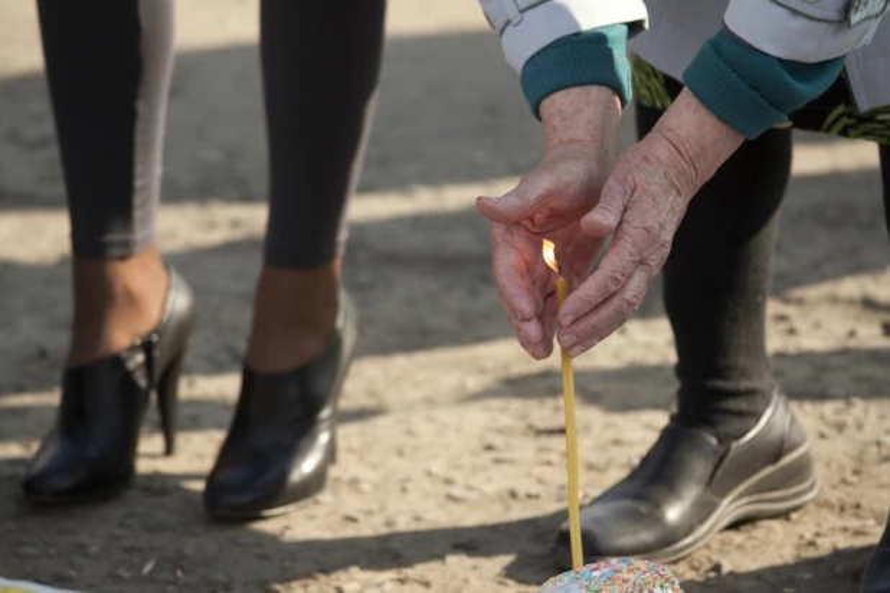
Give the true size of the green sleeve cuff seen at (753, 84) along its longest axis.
Approx. 0.3ft.
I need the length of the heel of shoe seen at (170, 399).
Approx. 0.4ft.
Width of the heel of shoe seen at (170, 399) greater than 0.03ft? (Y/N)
Y.
